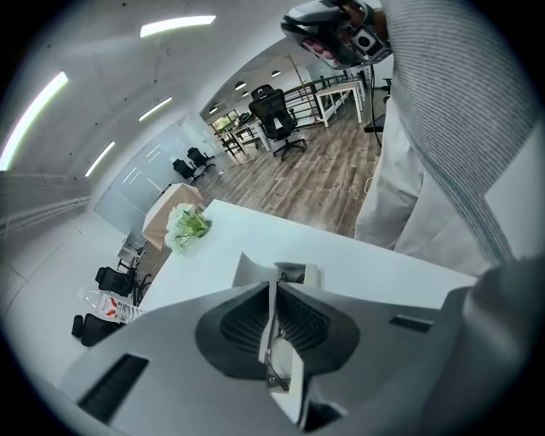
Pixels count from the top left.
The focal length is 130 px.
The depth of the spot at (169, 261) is 0.36 m.
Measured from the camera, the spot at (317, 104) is 2.03 m away.
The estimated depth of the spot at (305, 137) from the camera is 2.19 m.
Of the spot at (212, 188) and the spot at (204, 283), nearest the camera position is the spot at (204, 283).
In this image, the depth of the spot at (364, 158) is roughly 1.22 m.
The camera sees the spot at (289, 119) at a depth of 1.55 m.
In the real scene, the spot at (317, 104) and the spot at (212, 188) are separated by 2.92 m, point to point.
